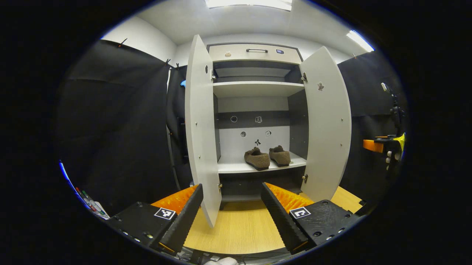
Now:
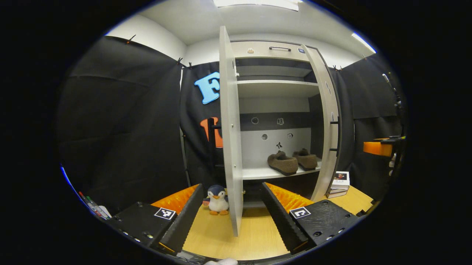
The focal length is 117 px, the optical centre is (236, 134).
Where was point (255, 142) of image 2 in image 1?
[233, 139]
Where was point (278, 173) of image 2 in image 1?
[252, 168]
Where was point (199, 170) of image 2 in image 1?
[185, 167]
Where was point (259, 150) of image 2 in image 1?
[237, 147]
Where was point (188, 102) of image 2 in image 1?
[175, 102]
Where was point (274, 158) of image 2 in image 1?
[248, 153]
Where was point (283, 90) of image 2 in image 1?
[259, 90]
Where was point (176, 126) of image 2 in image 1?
[163, 125]
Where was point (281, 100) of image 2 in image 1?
[260, 100]
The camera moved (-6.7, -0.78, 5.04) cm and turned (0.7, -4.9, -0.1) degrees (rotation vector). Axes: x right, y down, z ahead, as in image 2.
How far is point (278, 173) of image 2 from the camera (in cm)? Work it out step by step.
Match in image 1: (252, 168)
Lens distortion: too large to triangulate
Depth ≈ 48.5 cm
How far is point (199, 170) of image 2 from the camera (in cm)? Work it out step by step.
Match in image 1: (185, 167)
Lens distortion: too large to triangulate
Depth ≈ 106.5 cm
